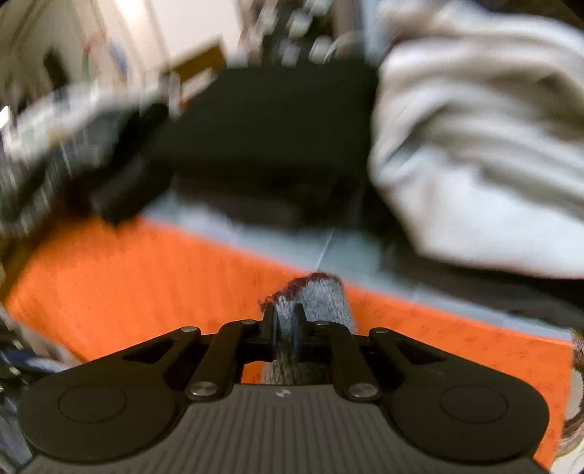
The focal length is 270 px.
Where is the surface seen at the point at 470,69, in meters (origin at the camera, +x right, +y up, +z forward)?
(0.107, 0.102, 0.105)

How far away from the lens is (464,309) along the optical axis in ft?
0.658

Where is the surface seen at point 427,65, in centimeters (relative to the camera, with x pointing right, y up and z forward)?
(8.2, 10.4, 11.6)

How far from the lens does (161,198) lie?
1.227ft

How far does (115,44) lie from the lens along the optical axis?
5.693 ft

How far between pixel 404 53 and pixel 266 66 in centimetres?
18.8

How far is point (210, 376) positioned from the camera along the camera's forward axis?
6.1 centimetres

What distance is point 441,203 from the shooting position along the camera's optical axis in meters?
0.144

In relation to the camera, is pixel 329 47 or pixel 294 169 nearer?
pixel 294 169

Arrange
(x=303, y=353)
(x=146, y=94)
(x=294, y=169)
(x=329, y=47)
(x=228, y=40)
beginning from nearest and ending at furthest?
1. (x=303, y=353)
2. (x=294, y=169)
3. (x=146, y=94)
4. (x=329, y=47)
5. (x=228, y=40)

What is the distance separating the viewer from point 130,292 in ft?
0.904

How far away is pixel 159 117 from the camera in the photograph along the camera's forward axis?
1.204 feet

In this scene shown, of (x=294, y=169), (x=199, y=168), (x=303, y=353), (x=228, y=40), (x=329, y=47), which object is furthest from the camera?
(x=228, y=40)

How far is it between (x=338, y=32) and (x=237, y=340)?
63.8 cm

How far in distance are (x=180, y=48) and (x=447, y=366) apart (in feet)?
3.996

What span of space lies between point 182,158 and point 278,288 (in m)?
0.148

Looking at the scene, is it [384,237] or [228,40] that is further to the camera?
[228,40]

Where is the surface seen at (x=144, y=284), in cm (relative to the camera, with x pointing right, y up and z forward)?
(-16.4, -4.5, 28.0)

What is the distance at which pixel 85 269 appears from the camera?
309mm

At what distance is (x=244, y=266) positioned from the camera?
272 mm

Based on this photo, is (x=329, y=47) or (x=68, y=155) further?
(x=329, y=47)

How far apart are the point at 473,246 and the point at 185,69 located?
2.871 ft

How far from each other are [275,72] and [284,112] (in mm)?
87
